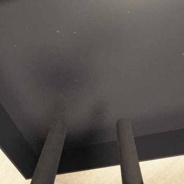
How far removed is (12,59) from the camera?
8.76 inches

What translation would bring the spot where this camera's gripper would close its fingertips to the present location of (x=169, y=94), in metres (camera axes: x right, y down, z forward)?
(0.108, -0.025, 0.095)

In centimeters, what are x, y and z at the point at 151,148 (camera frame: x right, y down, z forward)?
(8.8, 8.4, 25.1)

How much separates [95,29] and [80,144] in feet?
0.622

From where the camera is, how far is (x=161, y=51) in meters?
0.205

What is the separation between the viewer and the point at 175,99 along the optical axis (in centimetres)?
23.8

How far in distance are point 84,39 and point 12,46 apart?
8.9 cm

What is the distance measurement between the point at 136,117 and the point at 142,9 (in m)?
0.149

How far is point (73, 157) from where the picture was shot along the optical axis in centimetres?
28.2

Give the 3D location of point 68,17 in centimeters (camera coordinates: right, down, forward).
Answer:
(-2.6, -8.2, 19.2)

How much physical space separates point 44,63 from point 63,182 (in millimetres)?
263

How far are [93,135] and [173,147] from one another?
122 mm

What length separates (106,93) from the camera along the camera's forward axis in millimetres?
240

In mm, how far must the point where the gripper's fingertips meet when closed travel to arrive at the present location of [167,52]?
135

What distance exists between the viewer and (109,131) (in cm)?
27.5

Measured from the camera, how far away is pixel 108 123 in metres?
0.268

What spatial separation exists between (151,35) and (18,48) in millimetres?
160

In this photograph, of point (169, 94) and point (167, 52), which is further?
point (169, 94)

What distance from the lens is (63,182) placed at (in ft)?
1.183

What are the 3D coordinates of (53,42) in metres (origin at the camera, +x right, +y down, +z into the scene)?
(-0.046, -0.059, 0.208)

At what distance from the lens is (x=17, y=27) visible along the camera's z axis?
0.663ft
